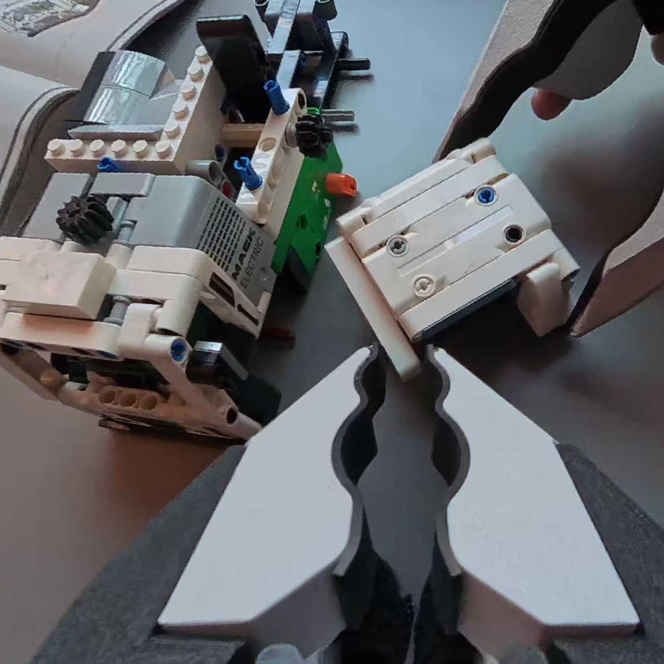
Say the depth of the surface at <171, 444>. Reply in plain English. Around 190mm.
Which of the surface at <467, 204> and the surface at <99, 637> is the camera farther from? Reply in plain English. The surface at <467, 204>, it's more distant.
Find the depth of the surface at <21, 169>. Reply in plain English. I'd estimate 272mm.
What's the depth to the surface at <212, 140>? Reply in plain English. The surface at <212, 140> sits about 180mm away.
Is the surface at <535, 476> more remote from the camera than the surface at <144, 294>? Return a boolean. false
What's the as-the-crow-flies distance from the surface at <467, 204> to the surface at <21, 169>? Reply in plain English. Best guess: 226mm.
